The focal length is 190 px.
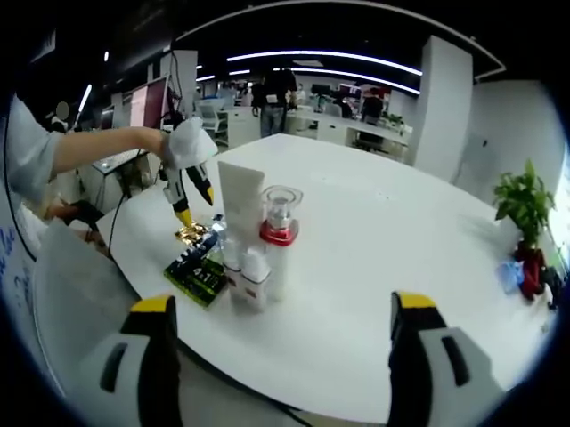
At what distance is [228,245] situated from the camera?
0.624 feet

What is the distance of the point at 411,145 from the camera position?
86.40 inches

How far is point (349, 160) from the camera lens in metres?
0.813

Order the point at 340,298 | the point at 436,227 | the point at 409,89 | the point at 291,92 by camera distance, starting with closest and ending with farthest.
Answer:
the point at 340,298, the point at 436,227, the point at 291,92, the point at 409,89

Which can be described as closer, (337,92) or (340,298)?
(340,298)

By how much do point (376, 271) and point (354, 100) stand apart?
4.723 m

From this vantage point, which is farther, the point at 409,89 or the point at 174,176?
the point at 409,89

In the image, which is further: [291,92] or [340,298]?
[291,92]

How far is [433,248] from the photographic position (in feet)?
1.145

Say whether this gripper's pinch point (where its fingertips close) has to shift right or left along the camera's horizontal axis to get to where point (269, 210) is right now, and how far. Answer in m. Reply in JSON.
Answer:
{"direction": "left", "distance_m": 0.025}

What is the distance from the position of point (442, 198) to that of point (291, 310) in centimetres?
78.6

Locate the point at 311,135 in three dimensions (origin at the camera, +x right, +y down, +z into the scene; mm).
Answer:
(559, -1567, 3554)

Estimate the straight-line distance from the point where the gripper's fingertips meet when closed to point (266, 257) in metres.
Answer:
0.071

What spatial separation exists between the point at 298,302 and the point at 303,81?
557.3 cm

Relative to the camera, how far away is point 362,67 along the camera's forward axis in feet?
11.532

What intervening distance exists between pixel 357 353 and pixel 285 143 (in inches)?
37.74

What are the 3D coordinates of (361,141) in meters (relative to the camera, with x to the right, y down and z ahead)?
(1.313, -1.204, 2.829)

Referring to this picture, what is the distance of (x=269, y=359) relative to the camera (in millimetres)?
178

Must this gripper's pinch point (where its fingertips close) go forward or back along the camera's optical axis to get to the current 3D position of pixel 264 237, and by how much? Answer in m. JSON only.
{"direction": "forward", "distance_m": 0.063}

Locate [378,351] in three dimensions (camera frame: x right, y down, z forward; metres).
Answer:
(0.131, 0.192, 0.179)

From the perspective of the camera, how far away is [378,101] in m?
2.975

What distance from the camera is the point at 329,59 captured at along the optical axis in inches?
144.57

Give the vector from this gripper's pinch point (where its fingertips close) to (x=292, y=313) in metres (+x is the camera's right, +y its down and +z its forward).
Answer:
(0.001, 0.087, 0.109)

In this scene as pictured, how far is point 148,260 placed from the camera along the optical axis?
283 mm

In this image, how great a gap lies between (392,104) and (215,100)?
171.84 inches

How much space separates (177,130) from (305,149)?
0.736 metres

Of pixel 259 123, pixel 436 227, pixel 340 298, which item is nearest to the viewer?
pixel 340 298
